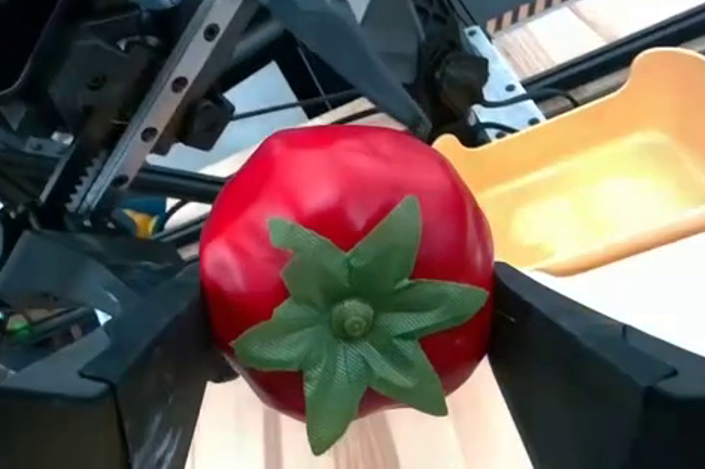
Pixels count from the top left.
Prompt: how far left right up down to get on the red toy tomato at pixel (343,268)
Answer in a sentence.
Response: The gripper is lined up with the red toy tomato at pixel (343,268) once it moves 0.1 inches left and 0.6 inches up.

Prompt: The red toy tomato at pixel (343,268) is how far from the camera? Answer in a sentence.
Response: Seen from the camera, the red toy tomato at pixel (343,268) lies at a depth of 3.3 inches.

